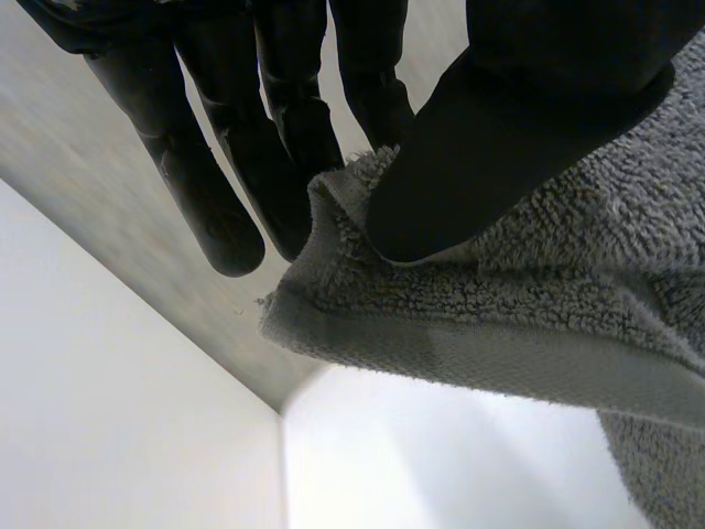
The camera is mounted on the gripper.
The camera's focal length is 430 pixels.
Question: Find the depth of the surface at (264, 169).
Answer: Its depth is about 5.4 inches.

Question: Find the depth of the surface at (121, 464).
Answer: Its depth is about 18.2 inches.

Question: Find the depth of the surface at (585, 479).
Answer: Its depth is about 14.3 inches.

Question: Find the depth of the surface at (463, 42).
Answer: Its depth is about 28.7 inches.

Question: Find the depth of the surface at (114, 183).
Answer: Its depth is about 26.9 inches.

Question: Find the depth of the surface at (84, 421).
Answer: Its depth is about 18.3 inches.

